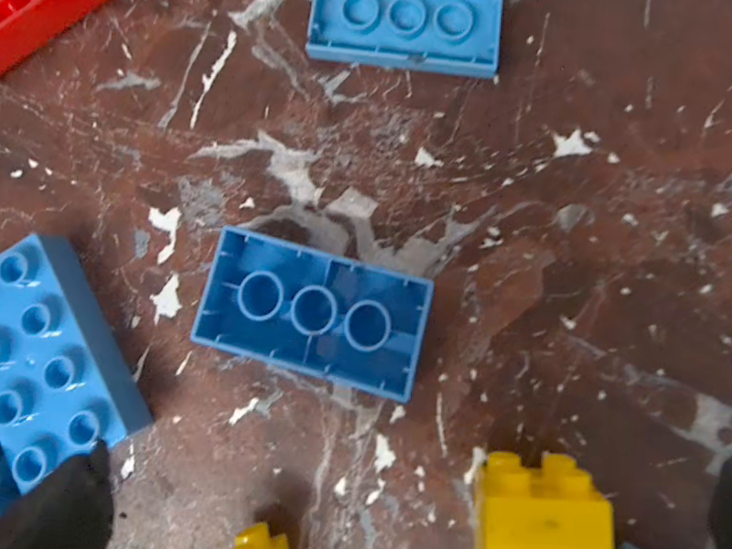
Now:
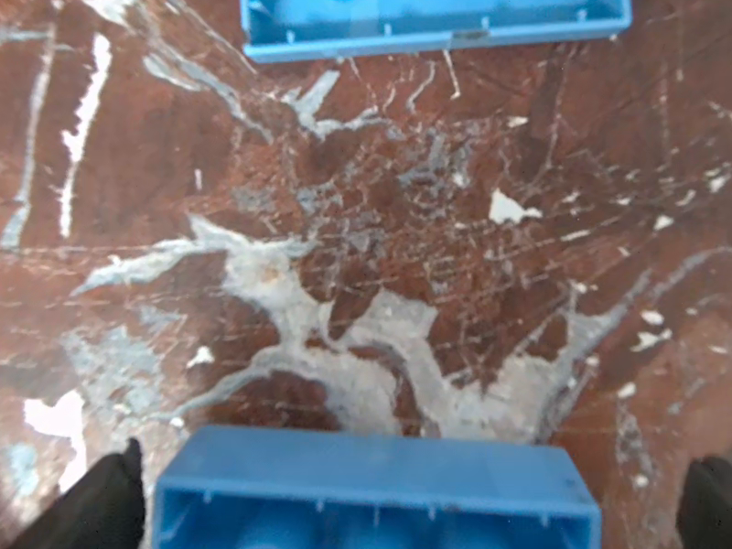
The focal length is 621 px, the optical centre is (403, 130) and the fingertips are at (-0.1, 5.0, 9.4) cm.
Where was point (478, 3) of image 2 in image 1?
[424, 46]
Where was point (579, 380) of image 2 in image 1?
[447, 257]
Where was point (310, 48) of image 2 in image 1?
[337, 52]
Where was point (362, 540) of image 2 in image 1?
[315, 279]
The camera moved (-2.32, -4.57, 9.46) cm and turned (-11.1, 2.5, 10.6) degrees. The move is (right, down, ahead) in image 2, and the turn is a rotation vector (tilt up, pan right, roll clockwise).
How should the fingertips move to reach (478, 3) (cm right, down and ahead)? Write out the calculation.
Match in image 1: (424, 46)
Lens distortion: small
With the camera's turn undone = (424, 46) rotated by (11.1, -2.5, -10.6) degrees = (369, -81)
Shift in x = 369 - 478 = -109 px
Pixels from centre = 369 - 403 = -34 px
Depth = (focal length * move right - pixels from centre * move ahead) / shift = (621 * (-2.32) - (-34) * 9.46) / (-109) = (-1440.72 - (-321.64)) / (-109) = -1119.08 / (-109) = 10.3 cm
Right of the camera = (x - centre x) * depth / focal length = (478 - 403) * 10.3 / 621 = 1.2 cm
Down from the camera = (y - centre y) * depth / focal length = (3 - 130) * 10.3 / 621 = -2.1 cm
Offset = (right, down, depth) - fingertips = (1.2, -2.1, 10.3) - (-0.1, 5.0, 9.4) = (1.3, -7.1, 0.9) cm
If I closed now, would that point be between the fingertips? no
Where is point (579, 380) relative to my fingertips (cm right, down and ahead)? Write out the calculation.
Match in image 1: (447, 257)
Lens distortion: small
With the camera's turn undone = (447, 257) rotated by (11.1, -2.5, -10.6) degrees = (430, 128)
Shift in y = 128 - 380 = -252 px
Pixels from centre = 128 - 130 = -2 px
Depth = (focal length * move down - pixels from centre * move ahead) / shift = (621 * (-4.57) - (-2) * 9.46) / (-252) = (-2837.97 - (-18.92)) / (-252) = -2819.05 / (-252) = 11.2 cm
Right of the camera ≈ 3.2 cm
Down from the camera ≈ 4.2 cm
Offset = (right, down, depth) - fingertips = (3.2, 4.2, 11.2) - (-0.1, 5.0, 9.4) = (3.3, -0.8, 1.8) cm
If I closed now, would that point be between the fingertips? no
